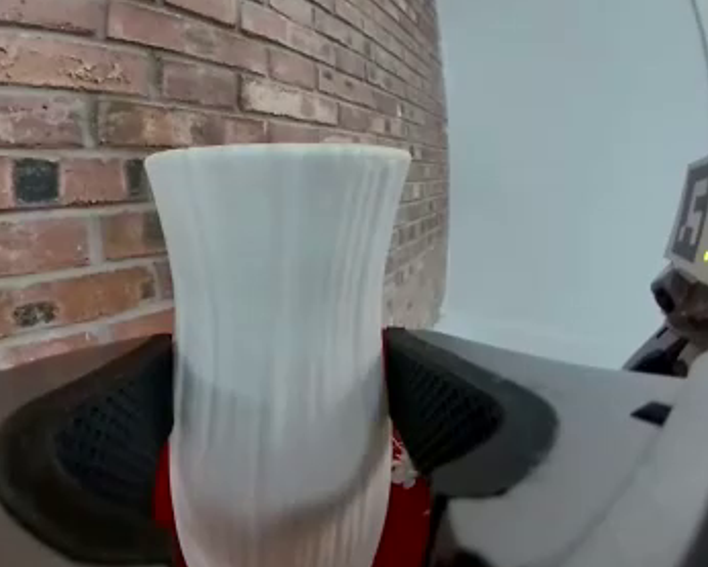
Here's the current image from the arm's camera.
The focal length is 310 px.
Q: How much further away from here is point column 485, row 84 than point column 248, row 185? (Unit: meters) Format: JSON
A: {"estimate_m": 1.00}
